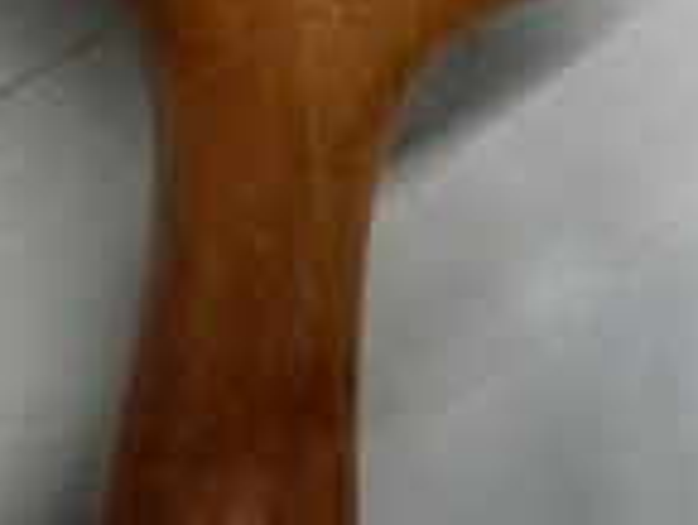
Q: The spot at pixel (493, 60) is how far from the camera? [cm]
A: About 11.6 cm.
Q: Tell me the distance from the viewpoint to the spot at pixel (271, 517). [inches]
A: About 3.0 in.
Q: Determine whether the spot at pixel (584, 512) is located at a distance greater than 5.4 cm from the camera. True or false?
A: True.
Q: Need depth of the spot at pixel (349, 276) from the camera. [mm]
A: About 77 mm.
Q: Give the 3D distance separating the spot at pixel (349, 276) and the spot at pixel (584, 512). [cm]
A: About 5.3 cm.
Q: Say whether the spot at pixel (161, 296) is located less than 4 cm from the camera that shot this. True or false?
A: False.
